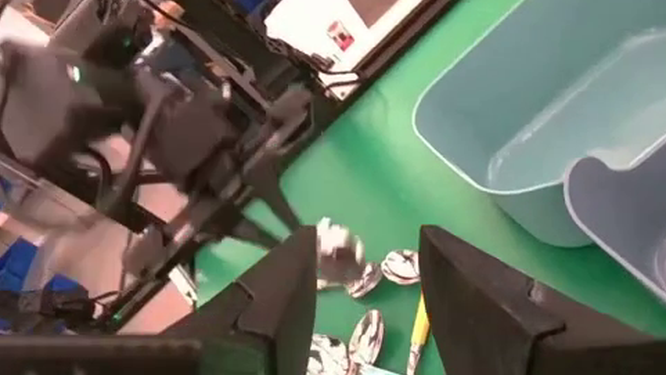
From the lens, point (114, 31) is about 13 in away.
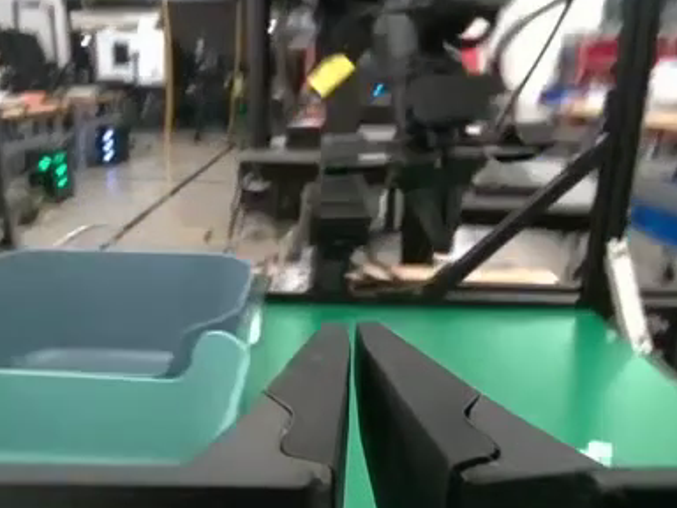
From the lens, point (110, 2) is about 181 in away.
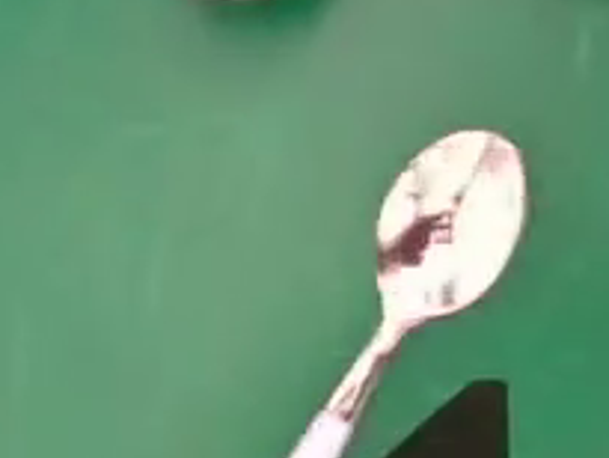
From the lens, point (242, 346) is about 8 in away.
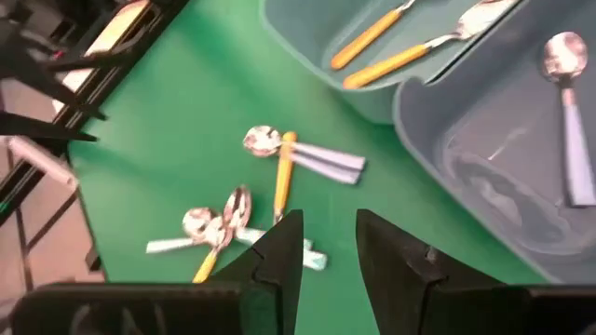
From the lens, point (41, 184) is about 25 in away.
